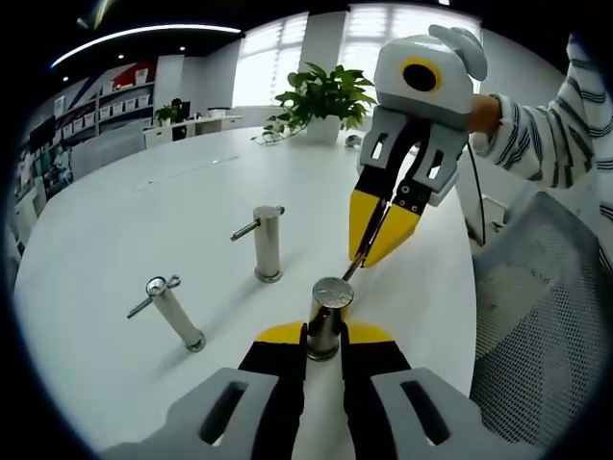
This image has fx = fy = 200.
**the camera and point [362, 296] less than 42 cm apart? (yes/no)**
yes

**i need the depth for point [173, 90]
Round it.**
307 cm

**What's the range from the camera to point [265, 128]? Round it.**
67 cm

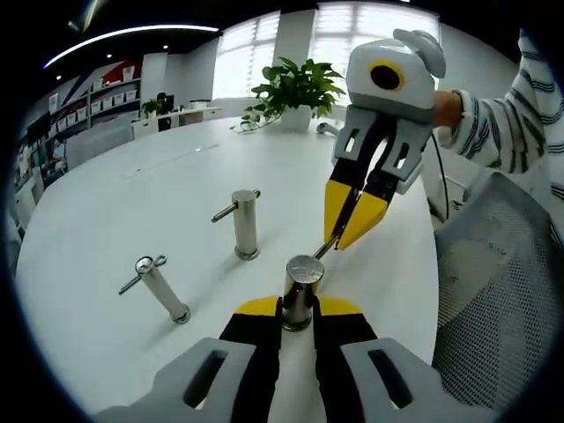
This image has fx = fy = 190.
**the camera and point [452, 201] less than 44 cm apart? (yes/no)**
no

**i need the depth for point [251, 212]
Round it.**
15 cm

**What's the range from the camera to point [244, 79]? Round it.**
264 cm

